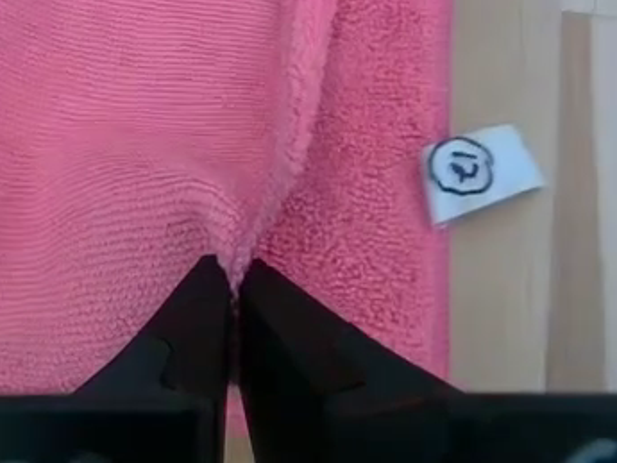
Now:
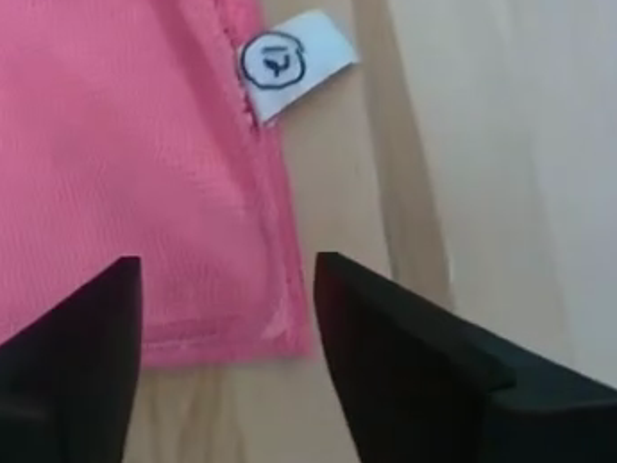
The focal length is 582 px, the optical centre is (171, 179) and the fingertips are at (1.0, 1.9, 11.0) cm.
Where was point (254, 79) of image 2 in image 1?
[438, 180]
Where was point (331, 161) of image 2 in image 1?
[499, 277]
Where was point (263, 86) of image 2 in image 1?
[446, 189]
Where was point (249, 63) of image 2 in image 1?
[436, 163]
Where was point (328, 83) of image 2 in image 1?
[512, 200]
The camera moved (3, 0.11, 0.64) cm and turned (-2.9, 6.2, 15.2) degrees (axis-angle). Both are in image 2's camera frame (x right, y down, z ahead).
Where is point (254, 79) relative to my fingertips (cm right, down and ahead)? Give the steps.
In image 1: (438, 180)
Lens distortion: small
Without the rotation = (438, 180) rotated by (2.9, -6.2, -15.2) degrees = (354, 92)
Parallax in x = 354 − 254 = 100 px
Pixels from centre = 354 − 171 = 183 px
Depth = (focal length × move right − pixels from centre × move ahead) / parallax = (582 × 3 − 183 × 0.64) / 100 = (1746 − 117.12) / 100 = 1628.88 / 100 = 16.3 cm
Right of the camera = (x − centre x) × depth / focal length = (254 − 171) × 16.3 / 582 = 2.3 cm
Down from the camera = (y − centre y) × depth / focal length = (79 − 179) × 16.3 / 582 = -2.8 cm
From the fingertips = (right, down, depth) − fingertips = (2.3, -2.8, 16.3) − (1.0, 1.9, 11.0) = (1.3, -4.7, 5.3) cm
Between the fingers? no
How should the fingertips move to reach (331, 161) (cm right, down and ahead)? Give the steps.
In image 1: (499, 277)
Lens distortion: small
Without the rotation = (499, 277) rotated by (2.9, -6.2, -15.2) degrees = (429, 167)
Parallax in x = 429 − 331 = 98 px
Pixels from centre = 429 − 171 = 258 px
Depth = (focal length × move right − pixels from centre × move ahead) / parallax = (582 × 3 − 258 × 0.64) / 98 = (1746 − 165.12) / 98 = 1580.88 / 98 = 16.1 cm
Right of the camera = (x − centre x) × depth / focal length = (331 − 171) × 16.1 / 582 = 4.4 cm
Down from the camera = (y − centre y) × depth / focal length = (161 − 179) × 16.1 / 582 = -0.5 cm
From the fingertips = (right, down, depth) − fingertips = (4.4, -0.5, 16.1) − (1.0, 1.9, 11.0) = (3.4, -2.4, 5.1) cm
Between the fingers? no
